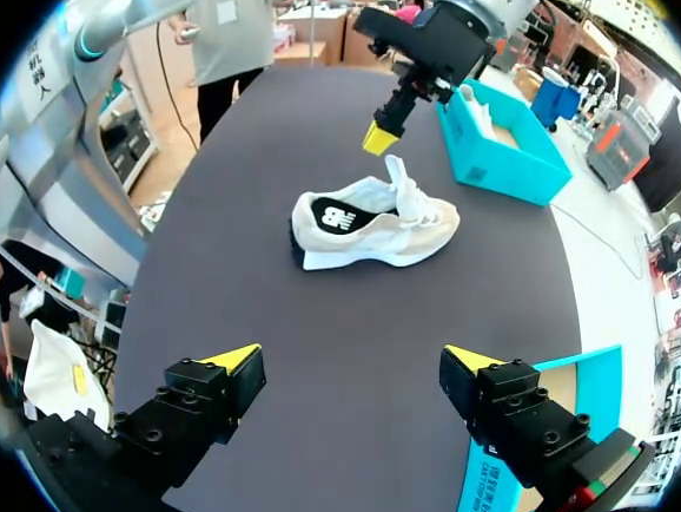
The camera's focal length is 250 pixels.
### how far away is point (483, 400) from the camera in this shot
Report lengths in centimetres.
6.2 cm

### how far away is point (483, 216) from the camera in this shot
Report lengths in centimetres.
47.0 cm

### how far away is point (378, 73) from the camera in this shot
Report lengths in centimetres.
76.9 cm

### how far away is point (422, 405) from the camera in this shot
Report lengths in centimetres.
30.9 cm

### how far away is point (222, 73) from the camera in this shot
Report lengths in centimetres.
73.0 cm

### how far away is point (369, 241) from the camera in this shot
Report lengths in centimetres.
34.3 cm

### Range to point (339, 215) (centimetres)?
36.6 cm

